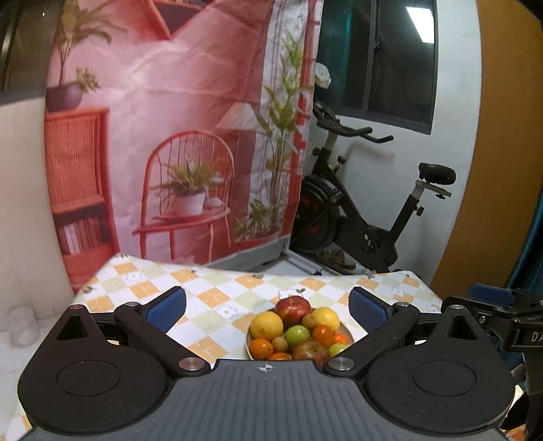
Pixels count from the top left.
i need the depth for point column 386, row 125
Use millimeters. 1352 millimeters
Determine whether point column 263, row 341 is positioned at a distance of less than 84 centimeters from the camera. yes
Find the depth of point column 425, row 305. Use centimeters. 54.8 centimeters
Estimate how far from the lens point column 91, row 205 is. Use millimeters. 662 millimeters
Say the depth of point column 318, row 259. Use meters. 1.627 meters
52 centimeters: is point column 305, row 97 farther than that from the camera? yes
